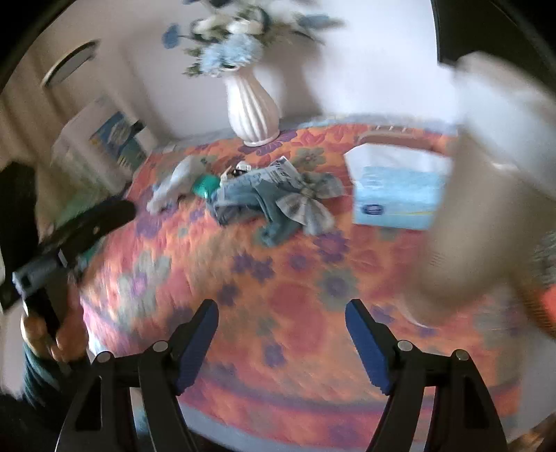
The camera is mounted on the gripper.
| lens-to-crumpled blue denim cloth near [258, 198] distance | 0.244 m |
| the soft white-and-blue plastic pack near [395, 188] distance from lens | 0.178 m |
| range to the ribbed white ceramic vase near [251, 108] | 0.311 m |
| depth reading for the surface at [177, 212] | 0.337 m |
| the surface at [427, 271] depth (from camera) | 0.118 m |
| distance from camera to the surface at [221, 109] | 0.436 m |
